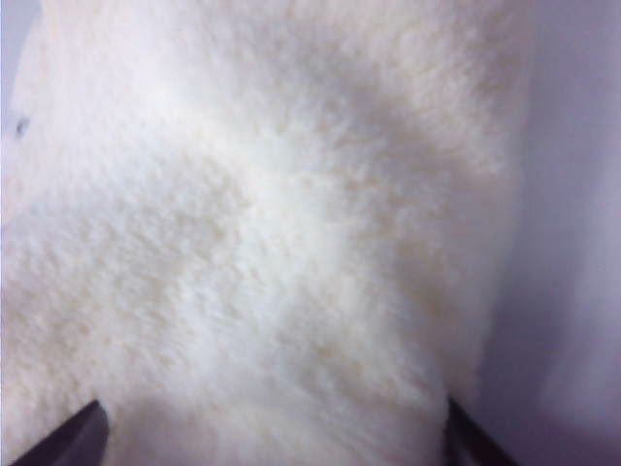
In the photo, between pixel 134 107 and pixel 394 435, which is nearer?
pixel 394 435

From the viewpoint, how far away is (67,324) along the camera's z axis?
0.116 metres

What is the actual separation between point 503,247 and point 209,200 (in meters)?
0.077

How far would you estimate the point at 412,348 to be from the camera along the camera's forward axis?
0.099 metres

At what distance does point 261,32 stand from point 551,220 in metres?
0.089

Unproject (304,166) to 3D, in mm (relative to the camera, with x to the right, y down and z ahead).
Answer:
(-3, -16, 109)

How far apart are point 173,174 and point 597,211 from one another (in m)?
0.109

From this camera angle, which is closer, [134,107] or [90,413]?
[90,413]

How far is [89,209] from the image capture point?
124 millimetres

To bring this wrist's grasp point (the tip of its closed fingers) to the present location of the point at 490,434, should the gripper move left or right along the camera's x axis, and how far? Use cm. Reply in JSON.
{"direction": "right", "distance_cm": 4.9}

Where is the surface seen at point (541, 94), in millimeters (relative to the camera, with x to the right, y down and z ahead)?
(60, -37, 119)

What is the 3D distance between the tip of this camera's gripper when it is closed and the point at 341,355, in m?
0.018

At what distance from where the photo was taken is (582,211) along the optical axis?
0.109 meters

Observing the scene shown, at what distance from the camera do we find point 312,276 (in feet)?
0.343

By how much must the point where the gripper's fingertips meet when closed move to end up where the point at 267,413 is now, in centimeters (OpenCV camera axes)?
(-0.2, 0.3, 0.3)

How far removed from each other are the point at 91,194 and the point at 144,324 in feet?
0.138

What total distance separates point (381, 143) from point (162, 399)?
3.21 inches

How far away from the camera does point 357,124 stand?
110 mm

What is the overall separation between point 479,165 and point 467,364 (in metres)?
0.049

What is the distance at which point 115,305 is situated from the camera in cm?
11.4

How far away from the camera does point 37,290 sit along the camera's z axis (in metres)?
0.119

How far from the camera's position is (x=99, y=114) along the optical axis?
13.5cm

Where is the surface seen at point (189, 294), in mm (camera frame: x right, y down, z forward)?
(-32, 16, 111)
